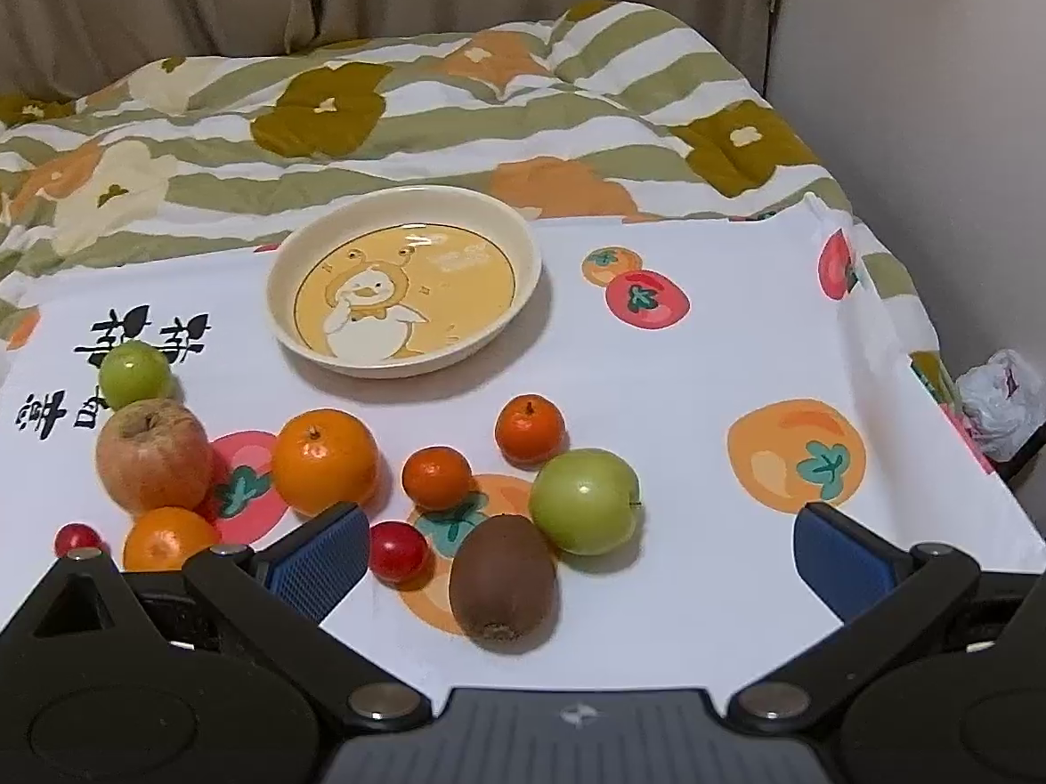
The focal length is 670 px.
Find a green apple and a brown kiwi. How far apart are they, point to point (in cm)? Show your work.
Green apple: at (583, 504), depth ≈ 31.1 cm
Brown kiwi: at (504, 572), depth ≈ 29.2 cm
Offset in the image plane ≈ 4.6 cm
Depth offset = 31.1 - 29.2 = 1.9 cm
Total distance = √(offset in the image plane² + depth offset²) = √(4.6² + 1.9²) = 5.0 cm
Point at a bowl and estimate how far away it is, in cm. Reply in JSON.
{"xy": [400, 283], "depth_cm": 47.4}
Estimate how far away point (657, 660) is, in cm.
29.5
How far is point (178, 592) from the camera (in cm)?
7.8
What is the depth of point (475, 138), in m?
0.936
